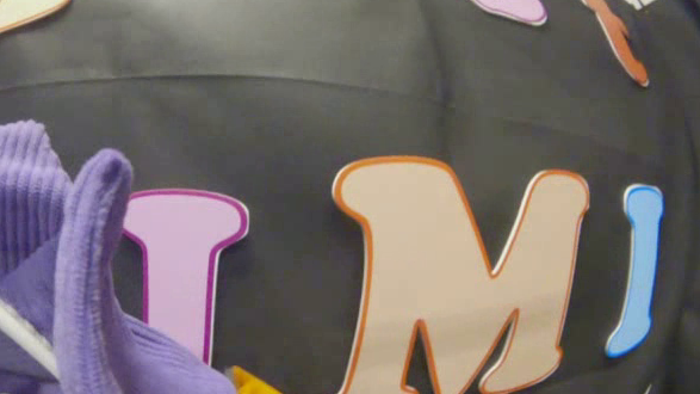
Prompt: What is the true 3D distance from the spot at pixel [329, 265] to the spot at pixel [462, 324]?
A) 94 mm B) 153 mm
Response: B

Prompt: How far is the spot at pixel [149, 177] to the spot at pixel [318, 211]?
A) 160 mm B) 657 mm C) 411 mm D) 257 mm
Response: A

Prompt: The spot at pixel [329, 265] is how far from the camera?
A) 607 mm B) 336 mm C) 1095 mm
Response: B

Prompt: Say how much deeper the spot at pixel [345, 11] sits than the spot at pixel [208, 299].
A) 67 mm B) 116 mm C) 202 mm D) 351 mm
Response: B

